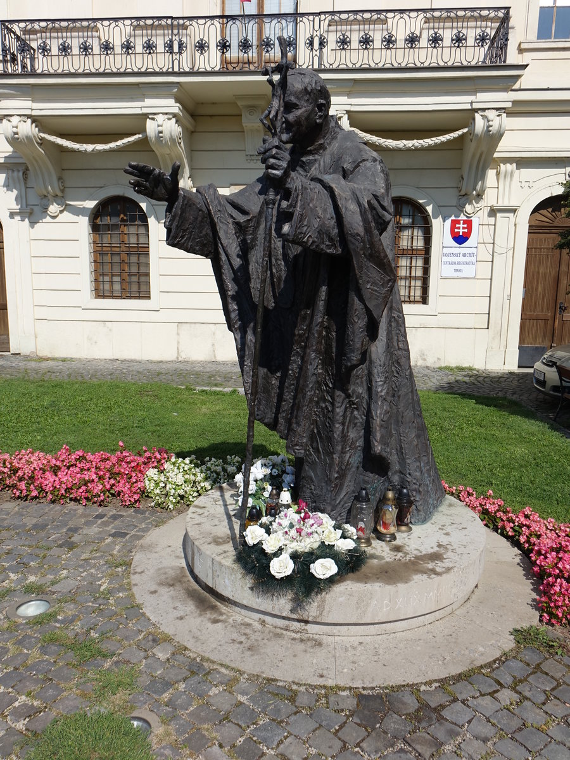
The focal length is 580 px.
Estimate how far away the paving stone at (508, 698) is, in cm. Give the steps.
Edge pixels: (498, 691), (515, 706)
Actual size ~ 9.6 cm
Size in pixels = sqrt((515 - 498)**2 + (706 - 691)**2) = 23 px
Distance from the camera = focal length * actual size / size in pixels = 580 * 9.6 / 23 = 242.1 cm
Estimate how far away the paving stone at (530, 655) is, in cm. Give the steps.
Edge pixels: (523, 649), (540, 662)
Actual size ~ 10.4 cm
Size in pixels = sqrt((540 - 523)**2 + (662 - 649)**2) = 21 px
Distance from the camera = focal length * actual size / size in pixels = 580 * 10.4 / 21 = 287.2 cm
